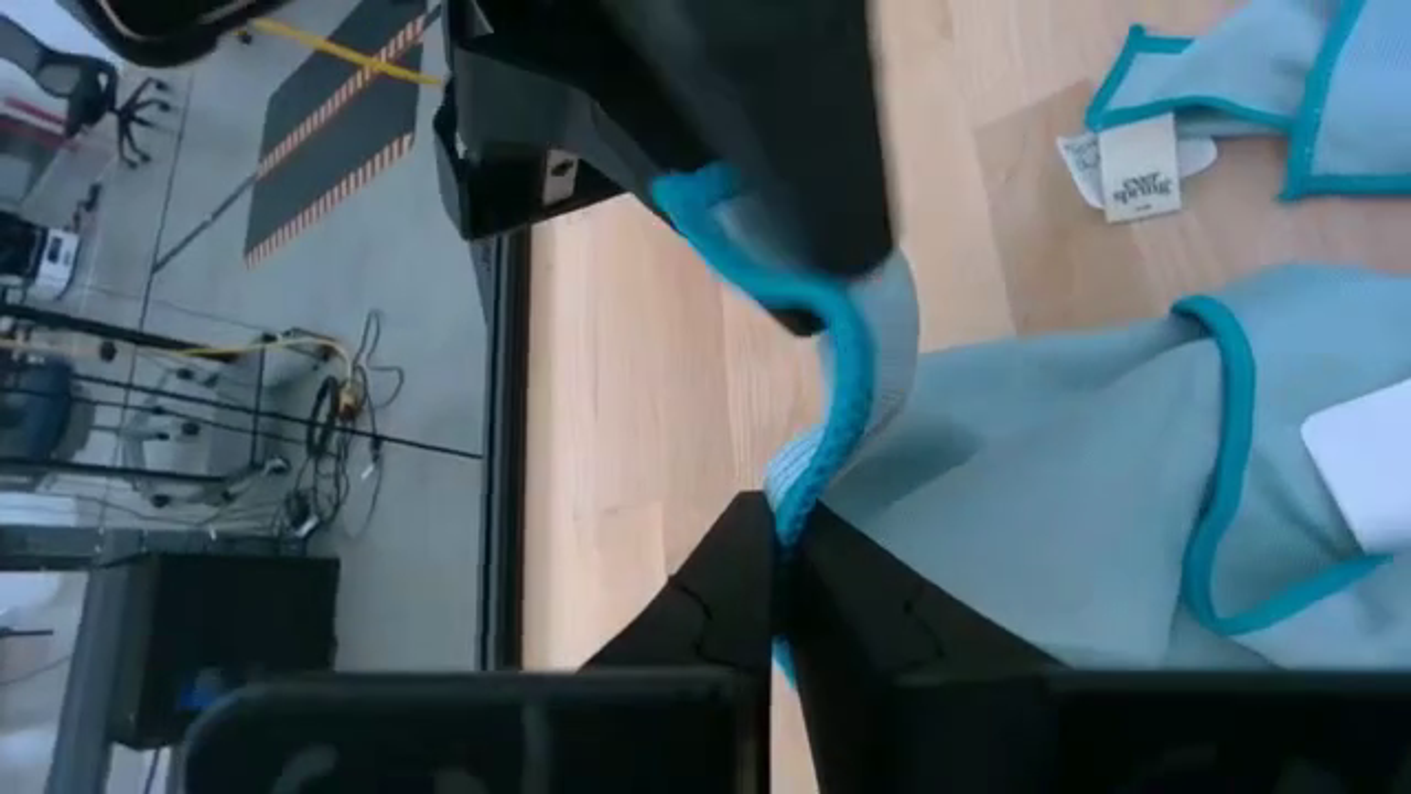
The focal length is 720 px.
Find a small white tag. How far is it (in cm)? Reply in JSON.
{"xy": [1134, 144], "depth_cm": 26.6}
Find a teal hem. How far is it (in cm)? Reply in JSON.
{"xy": [1198, 307], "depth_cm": 22.6}
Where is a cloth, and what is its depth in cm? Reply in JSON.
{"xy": [1295, 73], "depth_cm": 23.6}
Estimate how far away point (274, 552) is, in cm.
226.1
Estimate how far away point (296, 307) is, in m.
2.921
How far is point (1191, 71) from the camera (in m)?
0.258
